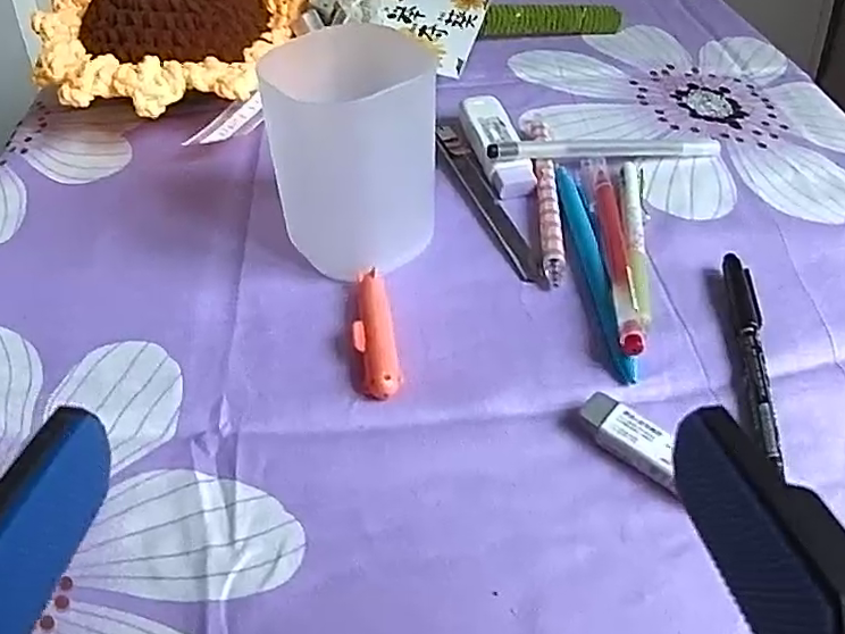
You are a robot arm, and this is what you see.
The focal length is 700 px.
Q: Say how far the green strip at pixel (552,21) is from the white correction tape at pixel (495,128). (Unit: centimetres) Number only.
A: 16.5
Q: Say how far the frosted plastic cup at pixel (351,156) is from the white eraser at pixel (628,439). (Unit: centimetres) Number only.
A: 15.4
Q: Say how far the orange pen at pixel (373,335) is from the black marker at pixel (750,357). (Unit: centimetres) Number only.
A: 15.8
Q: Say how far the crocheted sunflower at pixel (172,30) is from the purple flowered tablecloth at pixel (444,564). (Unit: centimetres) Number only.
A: 34.2
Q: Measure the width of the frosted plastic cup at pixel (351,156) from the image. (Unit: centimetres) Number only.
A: 6.8
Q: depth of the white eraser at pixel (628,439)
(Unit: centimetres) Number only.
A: 23.5
